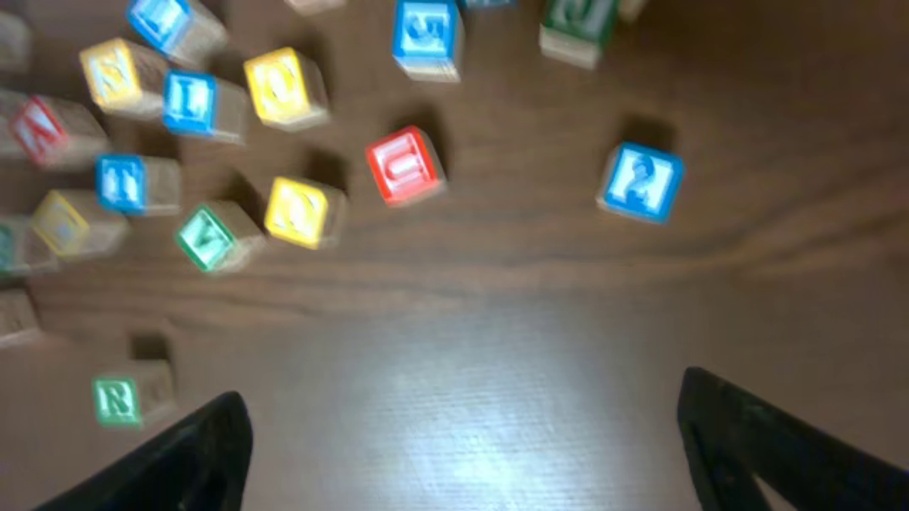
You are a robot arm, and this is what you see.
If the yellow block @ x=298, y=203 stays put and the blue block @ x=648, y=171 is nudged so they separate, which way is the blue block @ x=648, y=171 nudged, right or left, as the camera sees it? Right
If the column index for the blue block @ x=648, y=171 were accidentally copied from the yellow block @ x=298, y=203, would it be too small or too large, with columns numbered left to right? Too small
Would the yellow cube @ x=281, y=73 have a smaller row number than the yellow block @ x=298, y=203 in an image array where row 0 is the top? Yes
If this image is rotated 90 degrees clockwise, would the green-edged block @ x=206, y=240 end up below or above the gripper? Above
